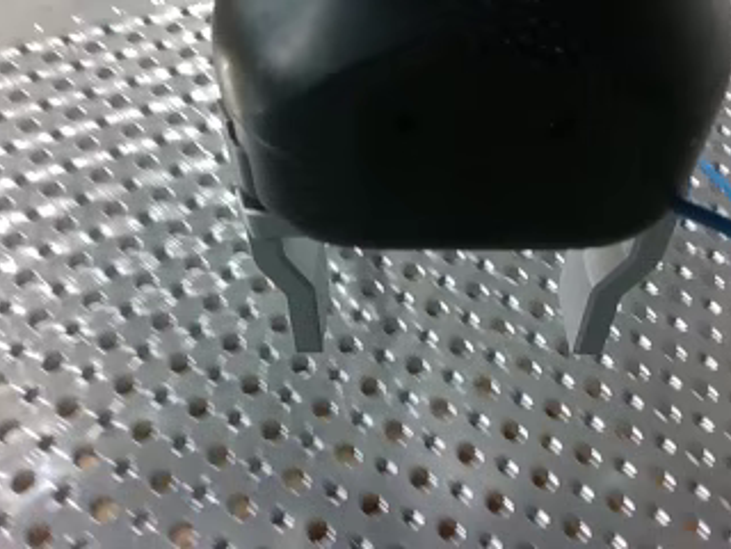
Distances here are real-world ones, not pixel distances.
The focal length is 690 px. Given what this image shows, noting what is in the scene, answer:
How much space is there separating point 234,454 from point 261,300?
6.3 centimetres

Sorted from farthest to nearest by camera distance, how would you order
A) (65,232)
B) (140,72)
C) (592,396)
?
(140,72), (65,232), (592,396)

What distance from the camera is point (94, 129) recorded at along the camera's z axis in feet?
1.061

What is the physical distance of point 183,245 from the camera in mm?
293

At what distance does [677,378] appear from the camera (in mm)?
276

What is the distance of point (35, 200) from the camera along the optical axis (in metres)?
0.300

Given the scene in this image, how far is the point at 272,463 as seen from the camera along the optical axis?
24.6cm

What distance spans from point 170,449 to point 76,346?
0.056m

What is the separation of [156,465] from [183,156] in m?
0.142

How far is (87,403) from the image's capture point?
25.4cm

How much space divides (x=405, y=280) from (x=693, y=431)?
0.128 m

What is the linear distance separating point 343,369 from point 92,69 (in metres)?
0.196

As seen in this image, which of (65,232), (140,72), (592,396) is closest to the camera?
(592,396)

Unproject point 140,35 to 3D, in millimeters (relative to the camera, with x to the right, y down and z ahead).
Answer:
(-113, -120, 360)

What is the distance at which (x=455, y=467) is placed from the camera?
25.0 centimetres

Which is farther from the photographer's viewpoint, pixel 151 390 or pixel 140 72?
pixel 140 72

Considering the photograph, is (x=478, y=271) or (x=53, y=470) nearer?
(x=53, y=470)

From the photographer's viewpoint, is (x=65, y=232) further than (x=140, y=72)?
No

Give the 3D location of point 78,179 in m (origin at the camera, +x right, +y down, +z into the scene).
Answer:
(-0.123, -0.041, 0.308)

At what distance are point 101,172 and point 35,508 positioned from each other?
14.5 centimetres

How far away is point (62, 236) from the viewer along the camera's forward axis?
291 mm

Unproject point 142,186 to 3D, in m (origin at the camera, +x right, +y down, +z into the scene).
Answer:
(-0.096, -0.038, 0.309)

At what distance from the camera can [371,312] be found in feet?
0.927
